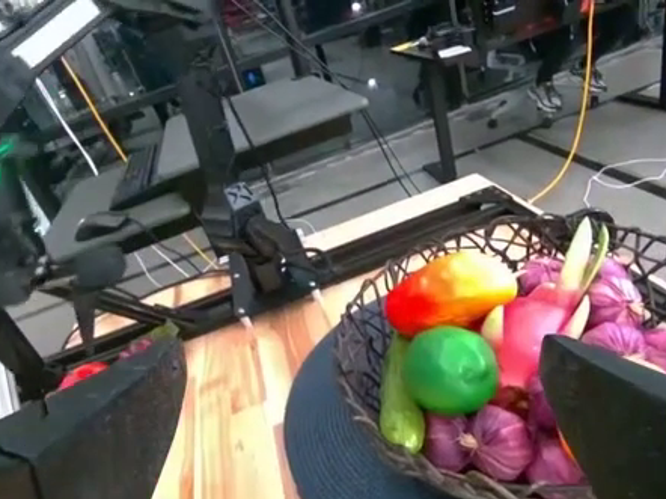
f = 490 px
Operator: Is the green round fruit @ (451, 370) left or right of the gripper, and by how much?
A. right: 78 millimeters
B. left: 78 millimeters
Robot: A
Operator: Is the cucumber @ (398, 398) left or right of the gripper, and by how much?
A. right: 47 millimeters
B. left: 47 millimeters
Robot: A
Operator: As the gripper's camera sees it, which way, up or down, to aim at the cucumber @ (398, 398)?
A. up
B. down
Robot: B
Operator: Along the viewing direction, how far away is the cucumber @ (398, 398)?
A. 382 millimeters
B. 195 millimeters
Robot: A
